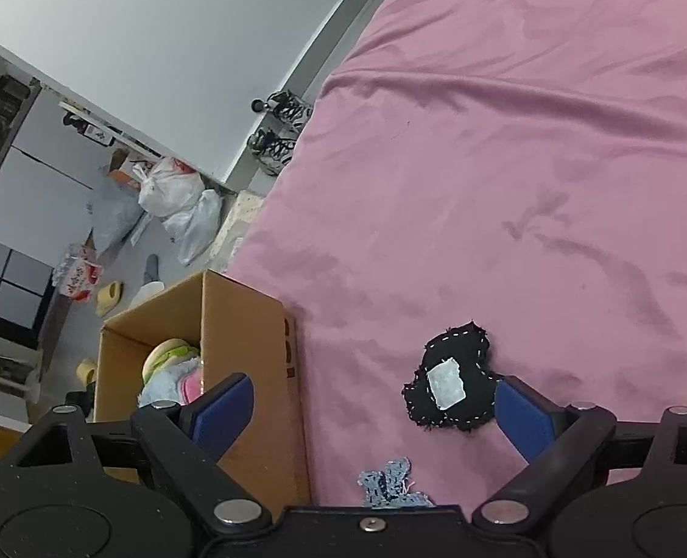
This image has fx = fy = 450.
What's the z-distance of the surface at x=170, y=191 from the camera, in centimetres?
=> 121.5
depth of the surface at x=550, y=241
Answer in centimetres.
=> 22.4
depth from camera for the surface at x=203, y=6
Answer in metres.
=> 1.043
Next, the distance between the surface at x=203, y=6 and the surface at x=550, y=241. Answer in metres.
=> 1.204
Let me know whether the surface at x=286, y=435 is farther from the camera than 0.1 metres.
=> Yes.
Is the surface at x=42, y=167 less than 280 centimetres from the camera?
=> Yes.
